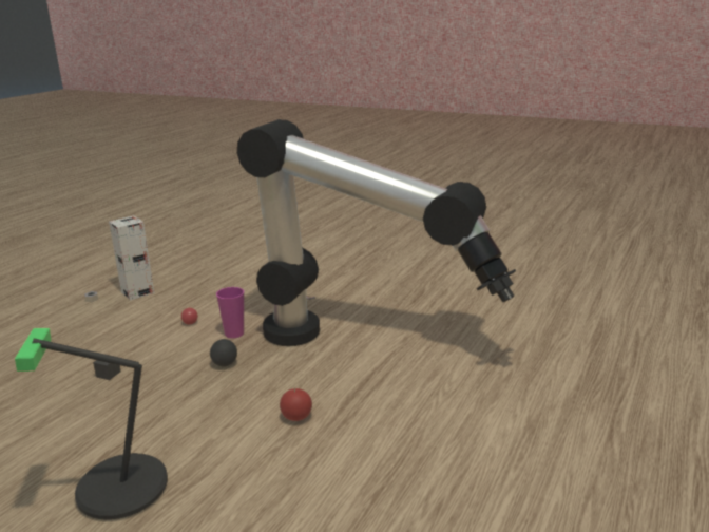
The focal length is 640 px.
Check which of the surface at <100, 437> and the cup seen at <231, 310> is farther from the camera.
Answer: the cup seen at <231, 310>
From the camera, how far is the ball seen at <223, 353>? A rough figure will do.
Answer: around 1.4 m
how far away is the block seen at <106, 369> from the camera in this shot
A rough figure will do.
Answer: around 1.4 m
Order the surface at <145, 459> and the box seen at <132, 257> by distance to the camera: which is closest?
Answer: the surface at <145, 459>
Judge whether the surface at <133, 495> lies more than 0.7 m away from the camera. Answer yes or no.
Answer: yes
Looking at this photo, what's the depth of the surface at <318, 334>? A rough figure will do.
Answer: around 1.5 m
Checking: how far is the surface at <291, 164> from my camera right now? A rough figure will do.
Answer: around 1.4 m
